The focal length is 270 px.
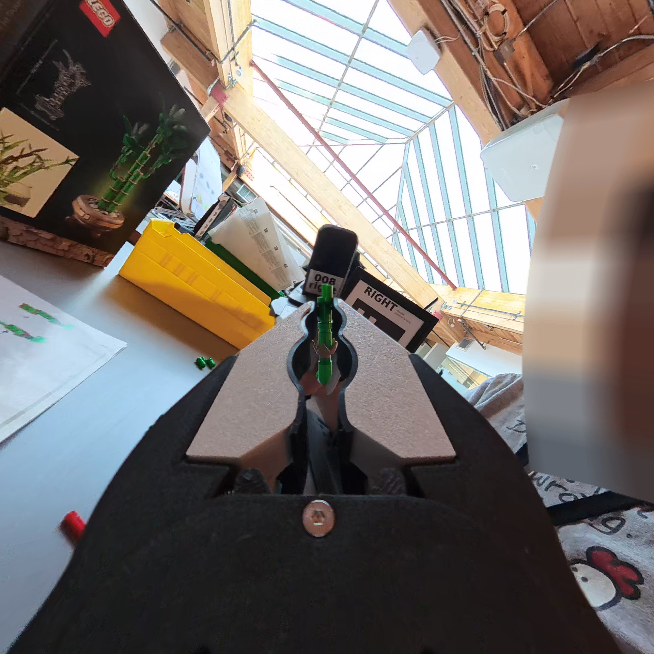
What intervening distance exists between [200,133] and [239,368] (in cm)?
45.7

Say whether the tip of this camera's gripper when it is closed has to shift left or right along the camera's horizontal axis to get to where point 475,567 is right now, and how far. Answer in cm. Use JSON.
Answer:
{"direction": "right", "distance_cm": 2.4}

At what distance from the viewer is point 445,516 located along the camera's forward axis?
0.165ft

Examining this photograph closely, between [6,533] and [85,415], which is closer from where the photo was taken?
[6,533]

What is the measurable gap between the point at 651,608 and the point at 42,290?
0.571 m

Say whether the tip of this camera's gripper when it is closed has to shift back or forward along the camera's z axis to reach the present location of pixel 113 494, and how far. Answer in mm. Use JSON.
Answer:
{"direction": "back", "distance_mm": 95}

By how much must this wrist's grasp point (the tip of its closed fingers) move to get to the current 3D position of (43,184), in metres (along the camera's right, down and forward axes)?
(-0.299, -0.136, 0.137)

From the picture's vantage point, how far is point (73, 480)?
0.151m

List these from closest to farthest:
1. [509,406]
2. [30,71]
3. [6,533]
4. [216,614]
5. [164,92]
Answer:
1. [216,614]
2. [6,533]
3. [30,71]
4. [164,92]
5. [509,406]

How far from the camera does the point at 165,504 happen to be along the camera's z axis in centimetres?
5.6

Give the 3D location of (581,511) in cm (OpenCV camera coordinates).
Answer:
(23.8, 17.3, 25.7)

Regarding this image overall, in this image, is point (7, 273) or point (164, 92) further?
point (164, 92)

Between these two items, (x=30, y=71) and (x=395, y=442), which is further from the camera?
(x=30, y=71)

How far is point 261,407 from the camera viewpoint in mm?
76

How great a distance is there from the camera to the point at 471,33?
1970 mm

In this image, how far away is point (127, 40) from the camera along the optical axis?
0.890ft

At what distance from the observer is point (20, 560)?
11.3 cm

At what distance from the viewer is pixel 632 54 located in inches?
70.26

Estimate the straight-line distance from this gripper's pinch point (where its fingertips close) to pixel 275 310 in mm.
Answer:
95

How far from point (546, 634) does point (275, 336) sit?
9.2 cm

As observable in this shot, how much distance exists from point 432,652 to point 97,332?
34.3cm

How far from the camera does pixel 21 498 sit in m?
0.130

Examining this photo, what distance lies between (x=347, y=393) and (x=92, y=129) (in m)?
0.406

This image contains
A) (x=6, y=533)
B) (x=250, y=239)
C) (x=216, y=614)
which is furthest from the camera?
(x=250, y=239)

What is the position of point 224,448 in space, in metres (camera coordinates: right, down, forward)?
(-0.025, 0.029, 0.066)

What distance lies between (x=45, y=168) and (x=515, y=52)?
3.112 metres

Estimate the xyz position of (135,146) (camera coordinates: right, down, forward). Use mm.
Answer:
(-236, -222, 338)
